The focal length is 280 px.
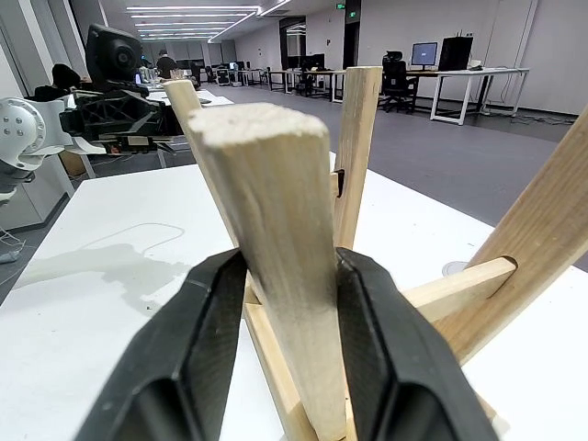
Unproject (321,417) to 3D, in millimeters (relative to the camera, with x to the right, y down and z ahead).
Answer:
(15, 94, 145)

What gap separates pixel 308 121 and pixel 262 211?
0.03 meters

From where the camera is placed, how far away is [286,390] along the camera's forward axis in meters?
0.18

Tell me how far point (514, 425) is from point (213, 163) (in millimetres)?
282

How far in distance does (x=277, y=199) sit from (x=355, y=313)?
36mm

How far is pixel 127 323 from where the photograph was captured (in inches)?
11.99

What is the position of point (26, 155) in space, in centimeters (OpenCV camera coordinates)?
(-27.8, -8.4, 28.8)

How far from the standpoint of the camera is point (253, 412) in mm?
219

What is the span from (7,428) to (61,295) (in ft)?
0.55

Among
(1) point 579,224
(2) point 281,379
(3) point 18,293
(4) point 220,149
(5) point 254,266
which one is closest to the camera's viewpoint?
(4) point 220,149

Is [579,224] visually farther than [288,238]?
Yes

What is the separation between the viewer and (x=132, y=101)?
0.888ft

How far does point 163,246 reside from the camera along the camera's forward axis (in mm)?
438

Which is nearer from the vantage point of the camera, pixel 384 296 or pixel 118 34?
pixel 384 296

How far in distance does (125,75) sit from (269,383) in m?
0.32

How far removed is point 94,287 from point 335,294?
0.38 meters

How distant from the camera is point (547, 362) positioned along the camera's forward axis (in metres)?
0.25

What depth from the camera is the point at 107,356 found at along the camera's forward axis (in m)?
0.27

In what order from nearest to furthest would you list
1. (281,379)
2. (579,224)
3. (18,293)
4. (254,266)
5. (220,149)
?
(220,149) → (254,266) → (579,224) → (281,379) → (18,293)

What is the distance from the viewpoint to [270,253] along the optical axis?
7.8 cm

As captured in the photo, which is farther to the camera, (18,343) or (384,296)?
(18,343)

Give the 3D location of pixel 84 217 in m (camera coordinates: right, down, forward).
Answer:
(-0.400, -0.037, 0.539)

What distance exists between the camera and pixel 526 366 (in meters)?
0.24
